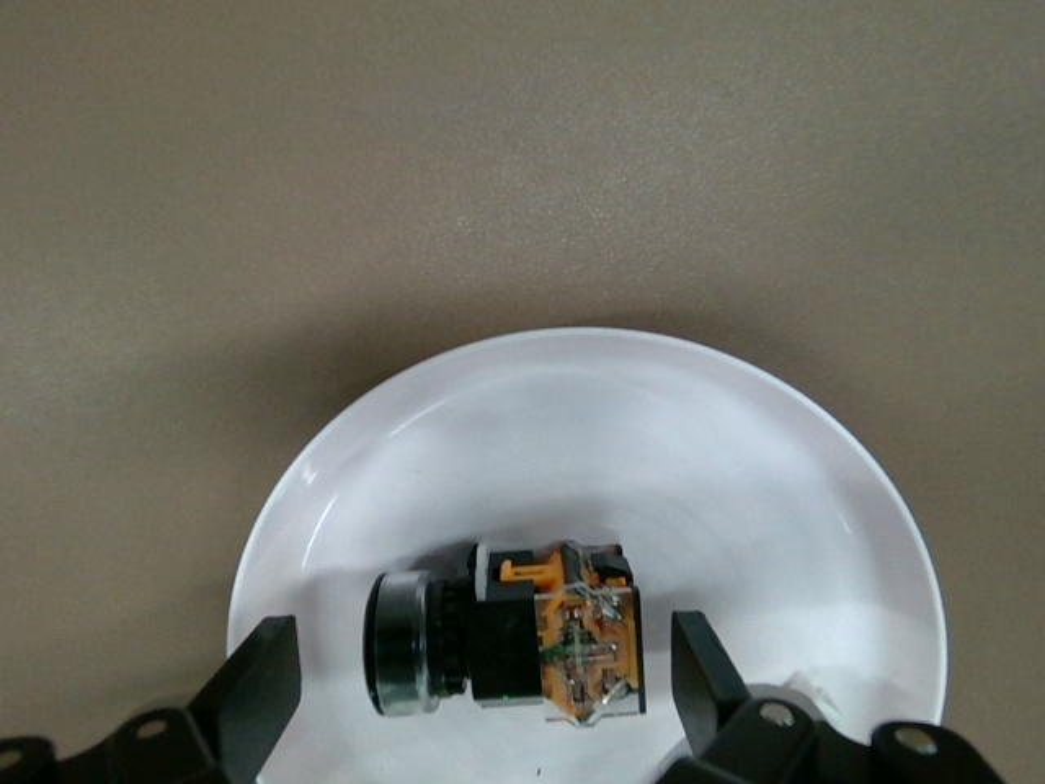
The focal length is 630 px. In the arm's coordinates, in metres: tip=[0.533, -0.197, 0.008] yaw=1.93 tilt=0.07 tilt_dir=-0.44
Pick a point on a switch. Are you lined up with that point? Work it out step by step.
Switch: pixel (498, 645)
Where the gripper would land: (484, 624)
Offset right in the picture ≈ 0.004 m
Offset up in the picture ≈ 0.003 m
Picture right, in the arm's axes = (cos(yaw), sin(yaw)) = (cos(1.93), sin(1.93)) = (-0.352, 0.936)
Picture up, in the arm's axes = (-sin(yaw), cos(yaw)) = (-0.936, -0.352)
Move = offset right × picture right + offset up × picture up = 0.004 × (-0.352, 0.936) + 0.003 × (-0.936, -0.352) = (-0.004, 0.003) m
Target = tip + move = (0.533, -0.197) + (-0.004, 0.003) = (0.529, -0.194) m
Length of the move = √((-0.004)² + 0.003²) = 0.005 m
Lined up (within 0.02 m)? 0.005 < 0.02, so yes
